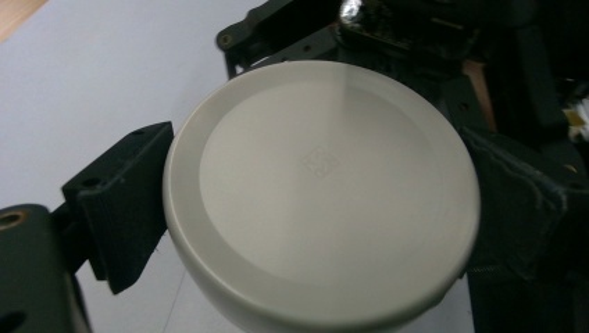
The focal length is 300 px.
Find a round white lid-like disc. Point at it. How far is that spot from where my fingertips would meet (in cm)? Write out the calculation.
Where the fingertips would meet: pixel (307, 153), depth ≈ 10.8 cm
Round white lid-like disc: pixel (322, 188), depth ≈ 7.1 cm
Ahead = object depth - fingertip depth = 7.1 - 10.8 = -3.7 cm
Right of the fingertips ≈ 0.2 cm
Down from the fingertips ≈ 1.0 cm
Straight-line distance = √(ahead² + right² + down²) = √((-3.7)² + 0.2² + 1.0²) = 3.8 cm
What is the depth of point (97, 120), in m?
0.29
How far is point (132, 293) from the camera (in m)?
0.21
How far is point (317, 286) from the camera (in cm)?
6.0
